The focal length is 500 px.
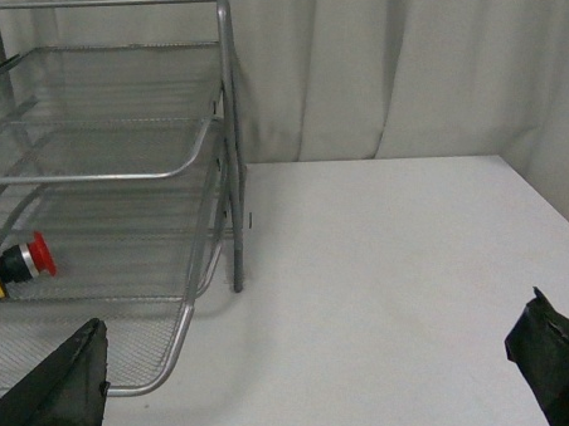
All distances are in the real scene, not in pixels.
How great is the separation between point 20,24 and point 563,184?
747 millimetres

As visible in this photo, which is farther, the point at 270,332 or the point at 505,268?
the point at 505,268

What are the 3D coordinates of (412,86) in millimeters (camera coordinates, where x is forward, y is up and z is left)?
(675, 169, -169)

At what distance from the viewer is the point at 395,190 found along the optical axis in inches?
26.99

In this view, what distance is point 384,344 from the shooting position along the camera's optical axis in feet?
1.468

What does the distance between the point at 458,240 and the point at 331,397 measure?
275 mm

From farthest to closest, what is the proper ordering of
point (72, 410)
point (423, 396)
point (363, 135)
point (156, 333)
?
point (363, 135) > point (423, 396) > point (156, 333) > point (72, 410)

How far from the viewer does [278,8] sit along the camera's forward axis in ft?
2.018

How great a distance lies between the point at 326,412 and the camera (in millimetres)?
385

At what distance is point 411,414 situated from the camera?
387 mm

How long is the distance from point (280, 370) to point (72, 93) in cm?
44.5

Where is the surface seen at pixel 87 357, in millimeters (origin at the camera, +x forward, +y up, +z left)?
(87, -26, 35)

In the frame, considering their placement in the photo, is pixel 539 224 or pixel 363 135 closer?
pixel 539 224

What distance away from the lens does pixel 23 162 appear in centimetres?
50.5

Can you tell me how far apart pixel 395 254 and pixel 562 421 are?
479 mm

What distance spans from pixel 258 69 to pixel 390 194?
24.0cm

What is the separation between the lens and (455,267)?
1.794 ft

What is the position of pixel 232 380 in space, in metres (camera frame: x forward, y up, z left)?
(0.408, -0.137, 0.043)

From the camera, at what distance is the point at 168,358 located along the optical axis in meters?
0.289

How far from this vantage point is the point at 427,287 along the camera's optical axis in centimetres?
51.7

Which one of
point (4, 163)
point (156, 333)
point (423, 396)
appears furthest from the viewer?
point (4, 163)

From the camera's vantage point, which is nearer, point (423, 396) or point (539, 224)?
point (423, 396)

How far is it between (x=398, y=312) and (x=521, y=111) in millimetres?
400
